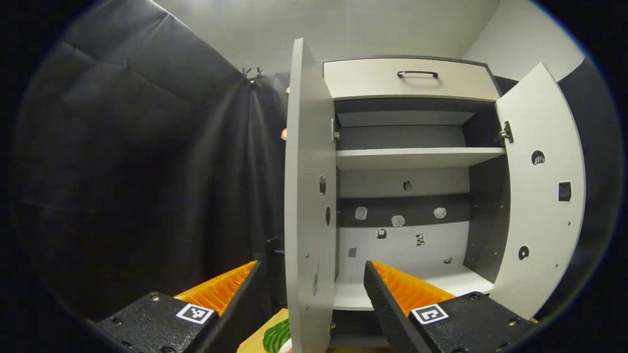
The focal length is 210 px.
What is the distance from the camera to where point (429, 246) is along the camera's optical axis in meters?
0.607

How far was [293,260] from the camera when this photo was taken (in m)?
0.212

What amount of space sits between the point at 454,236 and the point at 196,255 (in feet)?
2.886

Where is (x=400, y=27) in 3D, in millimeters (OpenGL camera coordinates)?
(572, 1117, -905)

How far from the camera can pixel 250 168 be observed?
0.874 meters

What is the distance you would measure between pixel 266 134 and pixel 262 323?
1.056m

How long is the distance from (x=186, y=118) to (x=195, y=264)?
515mm

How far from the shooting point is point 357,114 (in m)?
0.582

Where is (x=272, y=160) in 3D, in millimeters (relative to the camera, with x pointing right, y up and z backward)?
(-183, 80, -888)

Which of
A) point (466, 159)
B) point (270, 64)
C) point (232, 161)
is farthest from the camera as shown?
point (270, 64)

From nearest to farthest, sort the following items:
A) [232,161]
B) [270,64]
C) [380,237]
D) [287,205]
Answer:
[287,205] → [380,237] → [232,161] → [270,64]

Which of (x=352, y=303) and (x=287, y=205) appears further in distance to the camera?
(x=352, y=303)

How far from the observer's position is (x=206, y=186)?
614mm

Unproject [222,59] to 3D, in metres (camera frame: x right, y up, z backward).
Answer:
(-0.383, 0.547, -0.654)

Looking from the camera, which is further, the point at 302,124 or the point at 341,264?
the point at 341,264

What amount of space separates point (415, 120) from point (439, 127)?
0.137 m

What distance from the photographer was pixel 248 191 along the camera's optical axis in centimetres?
86.9

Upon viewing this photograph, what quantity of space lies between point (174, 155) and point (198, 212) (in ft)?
0.708

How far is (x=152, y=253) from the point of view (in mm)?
359

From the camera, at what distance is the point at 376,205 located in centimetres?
67.7

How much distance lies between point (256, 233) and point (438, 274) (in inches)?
29.64

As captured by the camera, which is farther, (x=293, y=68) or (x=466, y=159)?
(x=466, y=159)

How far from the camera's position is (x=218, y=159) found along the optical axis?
68.2 cm
